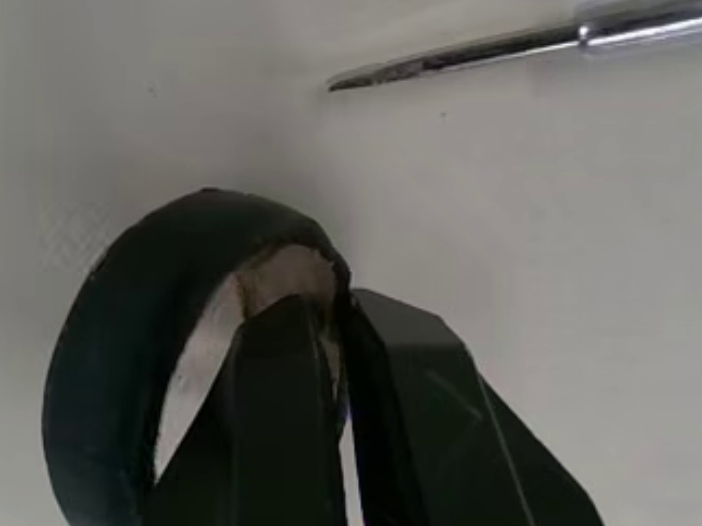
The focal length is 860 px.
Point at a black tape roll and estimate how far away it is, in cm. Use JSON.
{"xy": [148, 290], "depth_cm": 8.2}
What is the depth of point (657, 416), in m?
0.105
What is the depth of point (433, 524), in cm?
6.2
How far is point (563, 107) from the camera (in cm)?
8.7
